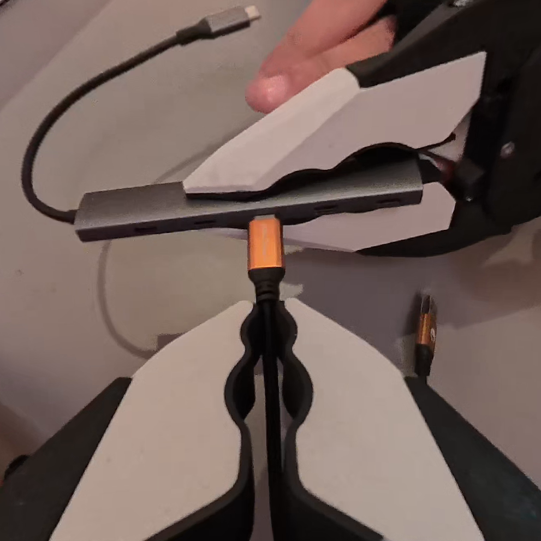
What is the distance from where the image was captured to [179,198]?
0.531 feet

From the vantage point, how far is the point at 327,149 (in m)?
0.151

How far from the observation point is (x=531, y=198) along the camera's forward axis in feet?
0.599

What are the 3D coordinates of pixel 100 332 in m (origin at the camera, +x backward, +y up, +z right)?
(-0.232, -0.036, -0.091)

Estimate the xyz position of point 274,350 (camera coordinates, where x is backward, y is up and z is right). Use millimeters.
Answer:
(-129, -25, 1)

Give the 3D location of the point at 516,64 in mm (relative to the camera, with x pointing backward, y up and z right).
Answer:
(-150, 62, 77)

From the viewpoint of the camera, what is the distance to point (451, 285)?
238mm

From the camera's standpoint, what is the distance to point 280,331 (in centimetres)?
11.5

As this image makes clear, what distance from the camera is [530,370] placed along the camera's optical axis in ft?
0.709

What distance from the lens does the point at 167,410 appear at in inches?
3.25

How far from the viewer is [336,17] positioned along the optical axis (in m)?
0.166

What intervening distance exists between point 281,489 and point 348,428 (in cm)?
10.0

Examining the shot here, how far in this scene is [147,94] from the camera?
0.299 metres
